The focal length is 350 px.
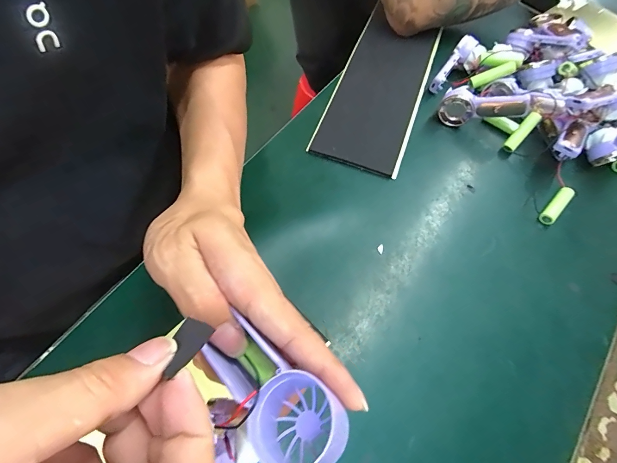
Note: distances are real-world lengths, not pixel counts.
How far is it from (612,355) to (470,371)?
13.6 cm

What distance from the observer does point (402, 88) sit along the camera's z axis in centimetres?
45.5

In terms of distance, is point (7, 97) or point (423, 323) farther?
point (423, 323)

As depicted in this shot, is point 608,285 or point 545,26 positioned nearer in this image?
point 608,285

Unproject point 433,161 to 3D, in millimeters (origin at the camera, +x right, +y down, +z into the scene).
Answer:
(144, -81, 405)

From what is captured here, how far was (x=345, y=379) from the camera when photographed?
0.551 ft

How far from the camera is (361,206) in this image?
37.7 cm

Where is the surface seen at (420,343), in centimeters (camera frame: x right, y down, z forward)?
(10.2, 10.2, 31.8)

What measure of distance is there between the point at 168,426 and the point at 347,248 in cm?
24.6

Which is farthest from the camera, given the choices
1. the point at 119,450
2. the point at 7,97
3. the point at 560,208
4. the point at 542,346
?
the point at 560,208

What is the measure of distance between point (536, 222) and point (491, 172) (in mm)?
72

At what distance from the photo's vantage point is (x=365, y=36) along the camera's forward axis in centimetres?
49.3

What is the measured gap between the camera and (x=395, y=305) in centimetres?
33.2

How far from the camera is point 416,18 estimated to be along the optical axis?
1.524 ft

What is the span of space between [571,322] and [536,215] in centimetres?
11.4

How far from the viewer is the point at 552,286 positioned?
347 mm

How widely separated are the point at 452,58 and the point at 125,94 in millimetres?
398

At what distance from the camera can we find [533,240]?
36.9 centimetres

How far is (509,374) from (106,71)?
40.2 cm

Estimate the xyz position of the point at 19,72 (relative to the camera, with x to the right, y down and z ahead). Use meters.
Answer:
(-0.169, -0.093, 0.200)

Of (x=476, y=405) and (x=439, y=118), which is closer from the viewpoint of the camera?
(x=476, y=405)

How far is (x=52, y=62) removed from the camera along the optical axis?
0.682ft

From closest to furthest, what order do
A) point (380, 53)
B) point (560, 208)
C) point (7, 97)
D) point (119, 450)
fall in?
point (119, 450)
point (7, 97)
point (560, 208)
point (380, 53)
